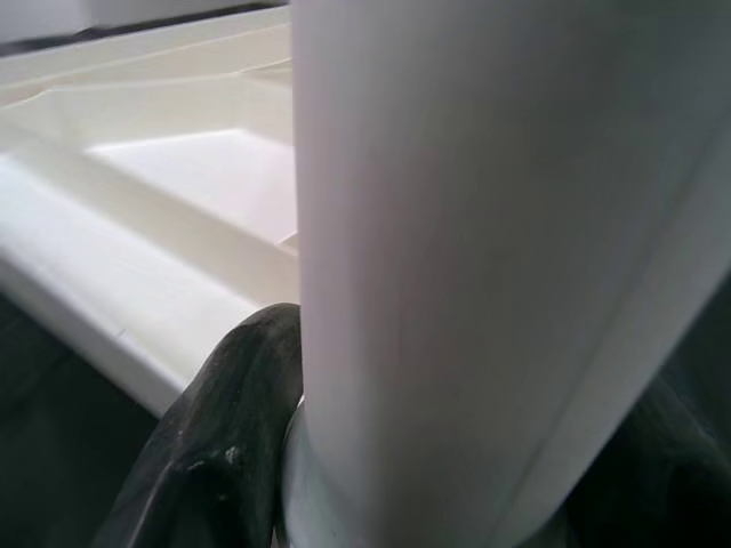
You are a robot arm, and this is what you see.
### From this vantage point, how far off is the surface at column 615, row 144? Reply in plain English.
About 0.045 metres from the camera.

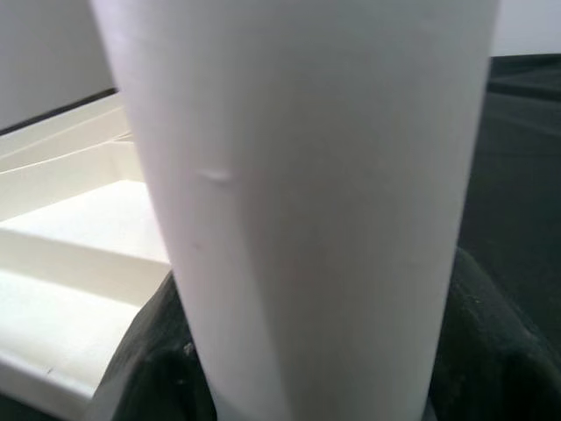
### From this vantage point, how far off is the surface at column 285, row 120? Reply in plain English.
About 0.045 metres from the camera.

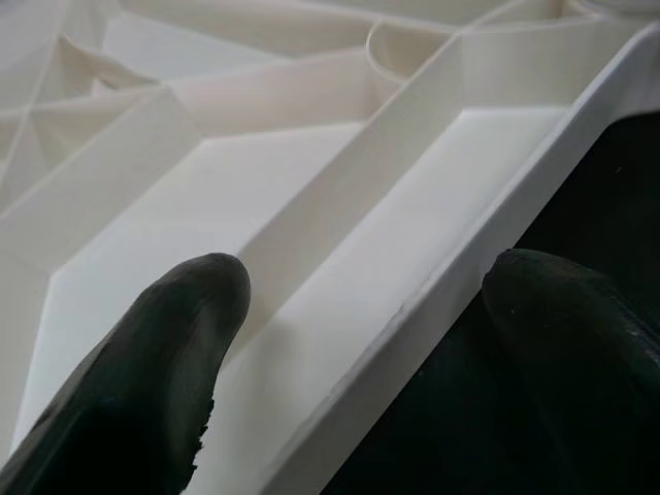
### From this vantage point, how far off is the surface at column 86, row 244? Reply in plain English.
About 0.186 metres from the camera.

